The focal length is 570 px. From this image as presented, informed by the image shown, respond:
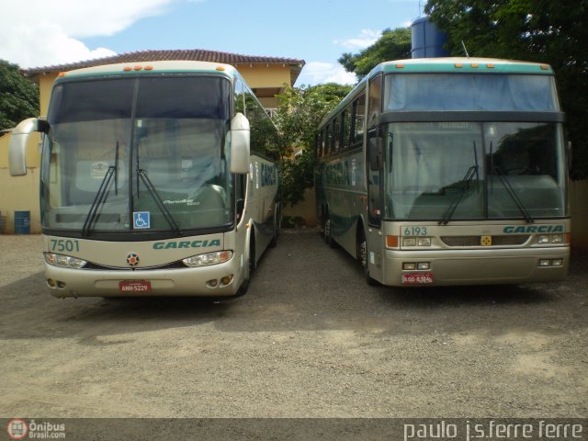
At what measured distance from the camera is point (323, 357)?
5695 mm

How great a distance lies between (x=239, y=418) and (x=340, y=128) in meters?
8.04

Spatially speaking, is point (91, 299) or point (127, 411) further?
point (91, 299)

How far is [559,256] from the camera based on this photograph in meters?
7.41

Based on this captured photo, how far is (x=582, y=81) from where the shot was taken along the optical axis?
1012 centimetres

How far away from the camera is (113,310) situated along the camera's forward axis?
26.8ft

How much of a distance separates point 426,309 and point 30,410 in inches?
194

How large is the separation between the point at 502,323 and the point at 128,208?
183 inches

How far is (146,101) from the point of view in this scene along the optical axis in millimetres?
7137

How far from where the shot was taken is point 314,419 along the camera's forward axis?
167 inches

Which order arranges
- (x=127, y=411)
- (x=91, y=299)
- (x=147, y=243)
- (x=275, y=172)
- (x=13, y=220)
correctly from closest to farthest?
(x=127, y=411) → (x=147, y=243) → (x=91, y=299) → (x=275, y=172) → (x=13, y=220)

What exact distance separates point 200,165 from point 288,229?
1252 cm

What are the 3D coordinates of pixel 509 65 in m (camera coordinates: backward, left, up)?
(-7.66, -2.88, 2.07)

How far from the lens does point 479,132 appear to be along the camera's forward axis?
24.3 feet

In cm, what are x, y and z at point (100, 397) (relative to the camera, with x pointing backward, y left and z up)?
(-479, 161, -148)

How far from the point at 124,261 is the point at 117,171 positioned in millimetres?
1093

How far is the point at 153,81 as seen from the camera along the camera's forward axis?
285 inches

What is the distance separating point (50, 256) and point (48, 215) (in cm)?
52

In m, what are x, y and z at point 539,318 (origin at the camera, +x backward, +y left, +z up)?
(-6.95, -2.98, -1.19)

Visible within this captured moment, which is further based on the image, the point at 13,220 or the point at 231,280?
the point at 13,220

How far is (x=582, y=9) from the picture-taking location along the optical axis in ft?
29.0

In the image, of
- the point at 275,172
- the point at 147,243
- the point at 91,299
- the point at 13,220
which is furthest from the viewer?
the point at 13,220
